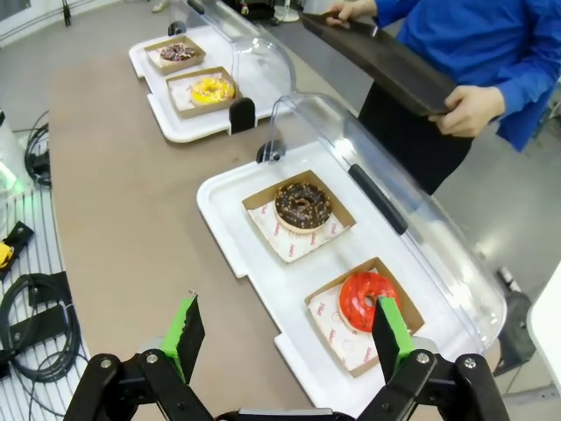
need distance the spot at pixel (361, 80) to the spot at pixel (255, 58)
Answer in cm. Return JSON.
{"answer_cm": 208.0}

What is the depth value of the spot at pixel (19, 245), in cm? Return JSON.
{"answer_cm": 56.4}

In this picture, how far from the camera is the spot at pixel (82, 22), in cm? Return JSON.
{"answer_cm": 259.6}

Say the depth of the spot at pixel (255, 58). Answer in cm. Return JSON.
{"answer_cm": 55.0}

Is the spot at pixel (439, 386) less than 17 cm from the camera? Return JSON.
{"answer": true}

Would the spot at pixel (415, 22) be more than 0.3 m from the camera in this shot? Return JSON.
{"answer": true}

